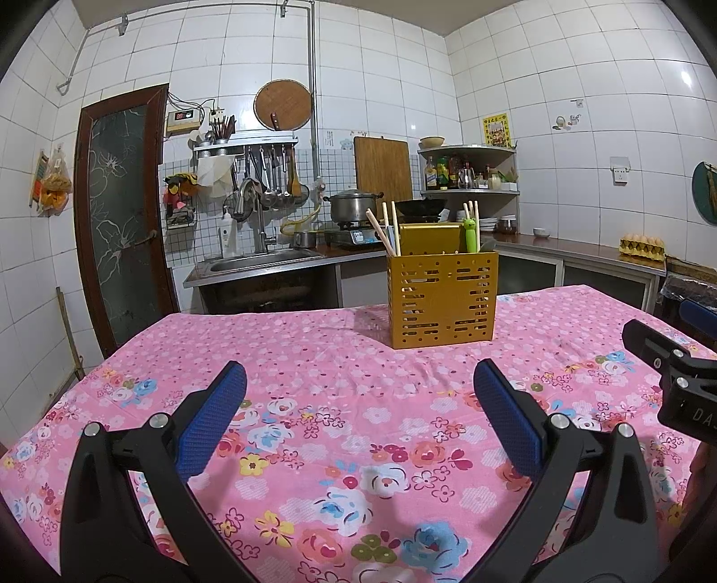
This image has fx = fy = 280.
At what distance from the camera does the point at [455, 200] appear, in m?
1.99 m.
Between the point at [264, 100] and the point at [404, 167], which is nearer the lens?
The point at [264, 100].
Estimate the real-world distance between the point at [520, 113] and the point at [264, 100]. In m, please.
1.76 m.
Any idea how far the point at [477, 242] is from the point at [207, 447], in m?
0.42 m.
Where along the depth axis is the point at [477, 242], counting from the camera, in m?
0.40 m.
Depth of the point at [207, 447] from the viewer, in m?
0.07 m.
